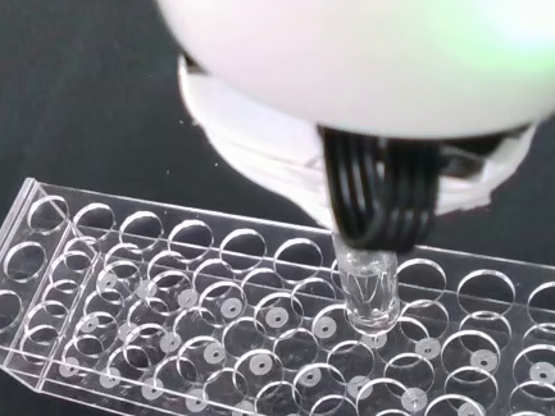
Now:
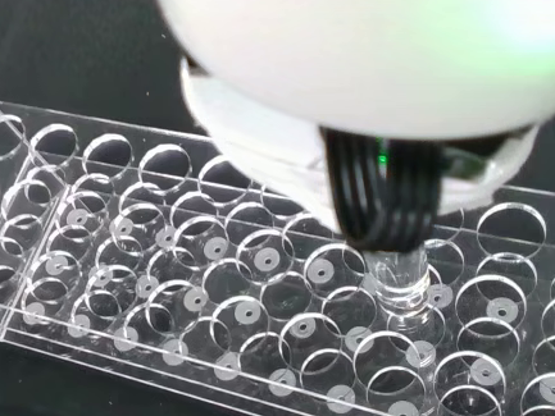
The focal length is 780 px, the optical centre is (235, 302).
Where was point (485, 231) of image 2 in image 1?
[464, 292]
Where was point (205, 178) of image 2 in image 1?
[226, 248]
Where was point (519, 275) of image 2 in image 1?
[495, 330]
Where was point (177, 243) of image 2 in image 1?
[201, 305]
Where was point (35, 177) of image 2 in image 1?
[73, 247]
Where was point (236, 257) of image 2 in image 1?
[253, 317]
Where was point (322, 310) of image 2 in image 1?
[327, 360]
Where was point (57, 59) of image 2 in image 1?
[86, 143]
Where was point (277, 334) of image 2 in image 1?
[289, 382]
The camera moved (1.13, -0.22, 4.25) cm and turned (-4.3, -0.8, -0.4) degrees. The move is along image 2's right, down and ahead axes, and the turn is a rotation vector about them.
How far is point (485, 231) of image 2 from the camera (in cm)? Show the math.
In image 1: (464, 292)
Lens distortion: small
Corrected for the turn = (464, 292) rotated by (4.3, 0.8, 0.4) degrees = (477, 235)
Shift in x = 477 - 485 = -8 px, too small to triangulate
Depth by eye: about 28.2 cm
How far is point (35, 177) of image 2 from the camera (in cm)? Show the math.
In image 1: (73, 247)
Lens distortion: small
Corrected for the turn = (73, 247) rotated by (4.3, 0.8, 0.4) degrees = (84, 187)
Shift in x = 84 - 35 = 49 px
Pixels from centre = 84 - 235 = -151 px
Depth = (focal length * move right - pixels from centre * move ahead) / shift = (780 * 1.13 - (-151) * 4.25) / 49 = (881.4 - (-641.75)) / 49 = 1523.15 / 49 = 31.1 cm
